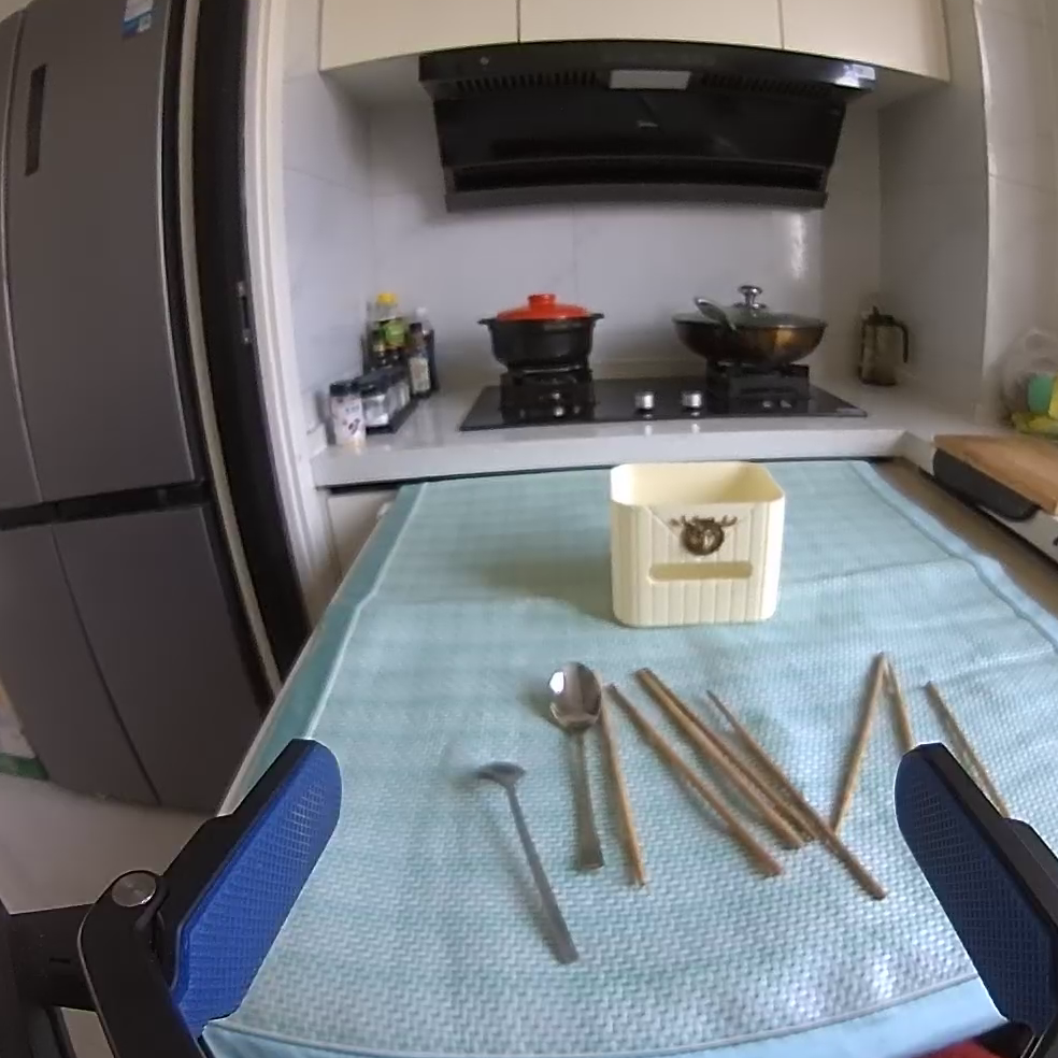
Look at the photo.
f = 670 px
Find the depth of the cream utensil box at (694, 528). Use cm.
58.9
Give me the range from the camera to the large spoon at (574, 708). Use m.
0.506
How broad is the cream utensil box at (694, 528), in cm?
15.8
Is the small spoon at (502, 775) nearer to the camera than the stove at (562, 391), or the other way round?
small spoon
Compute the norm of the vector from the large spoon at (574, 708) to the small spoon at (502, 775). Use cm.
8.3
